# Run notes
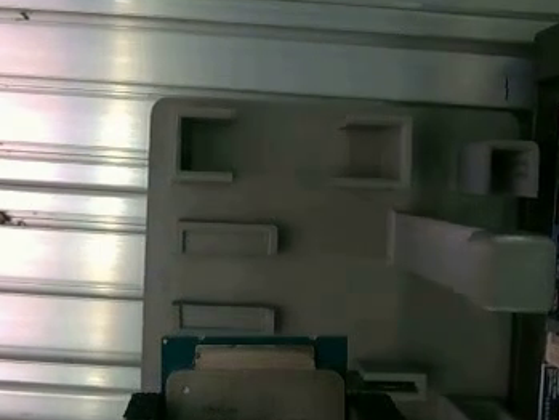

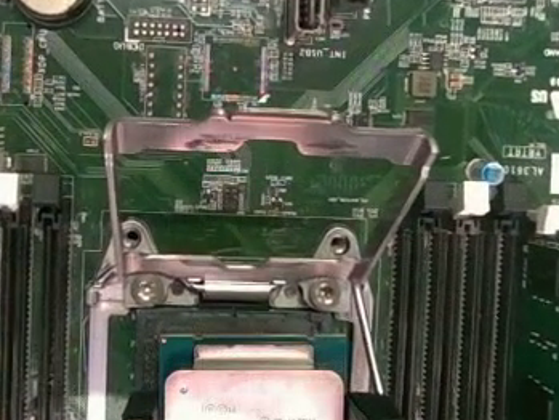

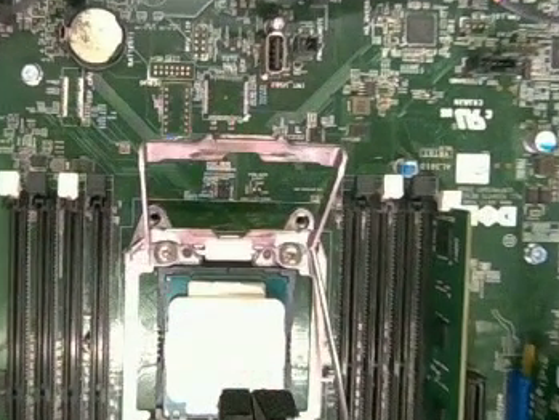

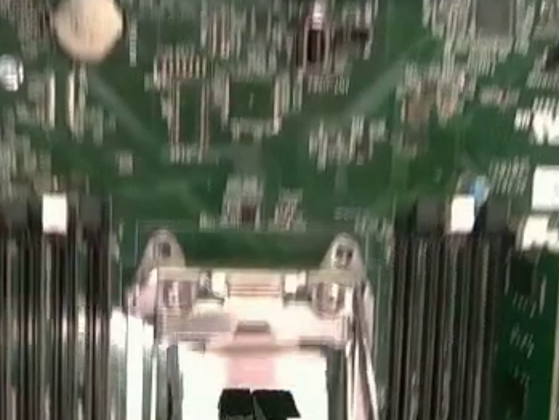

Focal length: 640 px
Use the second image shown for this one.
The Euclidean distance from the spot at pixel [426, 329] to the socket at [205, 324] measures 6 cm.
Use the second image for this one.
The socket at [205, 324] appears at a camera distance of 16 cm.
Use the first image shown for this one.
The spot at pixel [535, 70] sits 39 cm from the camera.
